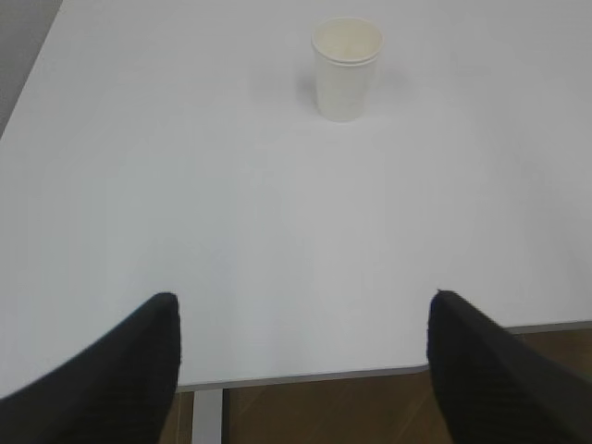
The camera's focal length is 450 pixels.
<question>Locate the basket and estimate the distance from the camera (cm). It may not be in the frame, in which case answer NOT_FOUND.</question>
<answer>NOT_FOUND</answer>
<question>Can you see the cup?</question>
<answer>yes</answer>
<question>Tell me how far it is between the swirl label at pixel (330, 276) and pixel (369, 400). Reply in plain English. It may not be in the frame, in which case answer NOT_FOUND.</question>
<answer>NOT_FOUND</answer>
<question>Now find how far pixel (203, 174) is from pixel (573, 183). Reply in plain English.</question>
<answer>approx 36.6 cm</answer>
